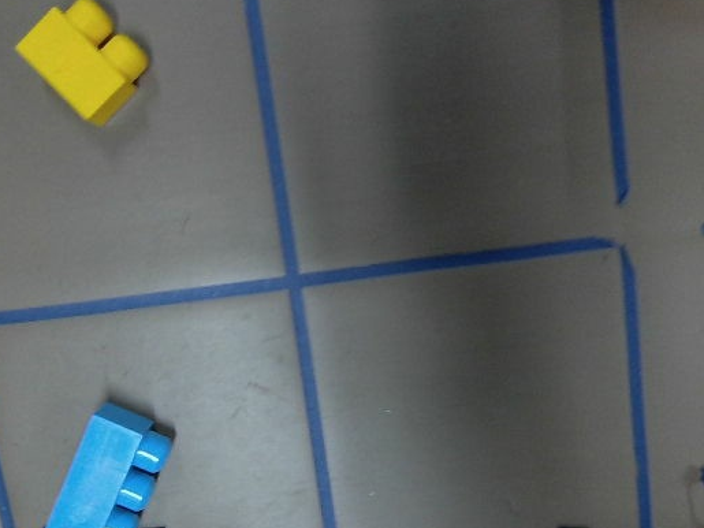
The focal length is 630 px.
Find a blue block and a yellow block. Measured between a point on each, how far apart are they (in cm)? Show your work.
Blue block: at (119, 457), depth ≈ 43.9 cm
Yellow block: at (92, 74), depth ≈ 40.2 cm
Offset across the image ≈ 25.2 cm
Depth offset = 43.9 - 40.2 = 3.7 cm
Distance = √(offset across the image² + depth offset²) = √(25.2² + 3.7²) = 25.5 cm
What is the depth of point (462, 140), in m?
0.442
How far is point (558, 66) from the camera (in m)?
0.436
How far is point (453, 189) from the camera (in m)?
0.447
